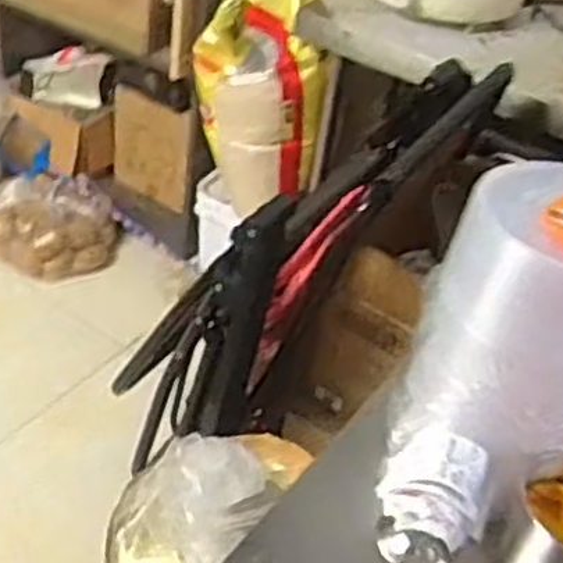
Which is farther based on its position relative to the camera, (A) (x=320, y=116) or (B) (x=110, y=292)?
(B) (x=110, y=292)

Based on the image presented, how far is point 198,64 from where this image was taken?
1.950 metres

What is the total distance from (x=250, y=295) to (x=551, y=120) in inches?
28.20

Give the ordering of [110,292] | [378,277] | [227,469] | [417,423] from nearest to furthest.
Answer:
[417,423] < [227,469] < [378,277] < [110,292]

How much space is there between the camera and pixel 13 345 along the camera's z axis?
208.4 cm

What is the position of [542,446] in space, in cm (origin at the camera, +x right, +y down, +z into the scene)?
(21.7, 13.9, 81.6)

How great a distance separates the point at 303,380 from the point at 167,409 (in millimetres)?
231

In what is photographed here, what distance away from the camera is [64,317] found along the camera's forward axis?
215.5 cm

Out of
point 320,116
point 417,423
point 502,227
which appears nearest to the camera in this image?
point 502,227

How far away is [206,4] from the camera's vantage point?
194.4 cm

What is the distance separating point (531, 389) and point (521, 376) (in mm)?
16

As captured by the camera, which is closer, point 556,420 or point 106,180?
point 556,420

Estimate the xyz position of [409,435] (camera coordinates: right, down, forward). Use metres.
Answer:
(0.117, 0.143, 0.884)

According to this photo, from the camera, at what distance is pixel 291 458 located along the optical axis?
1299mm

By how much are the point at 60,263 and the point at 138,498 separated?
120.1 cm

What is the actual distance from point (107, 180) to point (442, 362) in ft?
5.425

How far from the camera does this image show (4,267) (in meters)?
2.205

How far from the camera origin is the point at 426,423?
0.869 metres

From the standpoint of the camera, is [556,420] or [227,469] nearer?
[556,420]

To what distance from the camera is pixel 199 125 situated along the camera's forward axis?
2060 mm

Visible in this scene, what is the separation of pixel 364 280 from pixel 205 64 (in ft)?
2.560

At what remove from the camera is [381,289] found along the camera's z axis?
135.5cm

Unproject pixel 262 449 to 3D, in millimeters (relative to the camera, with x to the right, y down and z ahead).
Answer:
(-28, 232, 1285)
